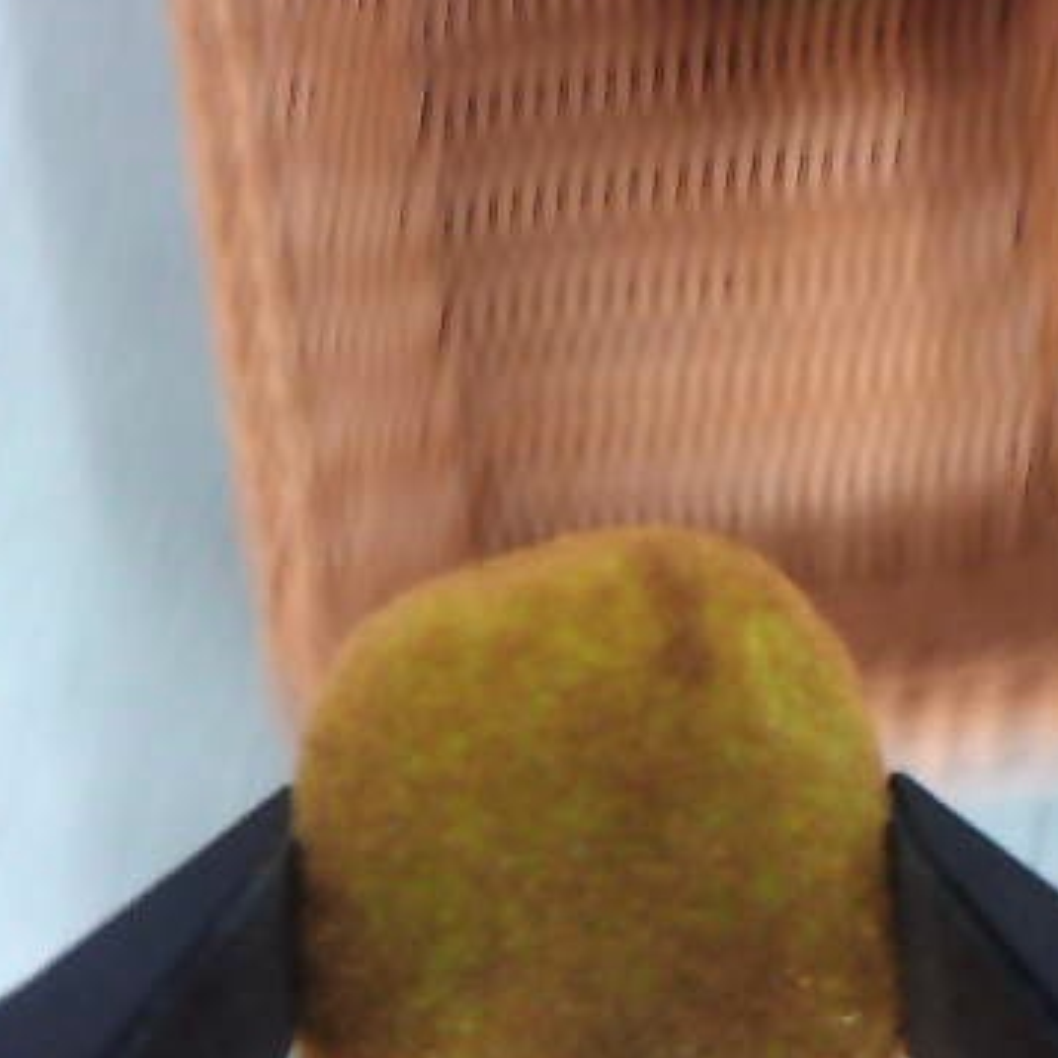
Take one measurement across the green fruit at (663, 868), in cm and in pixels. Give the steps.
Physical size ≈ 4.7 cm
Edge pixels: (303, 868), (884, 868)
Apparent size = 884 - 303 = 581 px
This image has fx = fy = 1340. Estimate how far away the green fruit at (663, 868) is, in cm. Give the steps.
Depth = focal length × physical size / apparent size = 1340 × 4.7 / 581 = 10.8 cm
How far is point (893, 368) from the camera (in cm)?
29.5
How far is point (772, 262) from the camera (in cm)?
29.7
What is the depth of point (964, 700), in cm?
25.2
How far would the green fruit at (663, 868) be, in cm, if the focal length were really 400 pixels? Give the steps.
Depth = focal length × physical size / apparent size = 400 × 4.7 / 581 = 3.2 cm
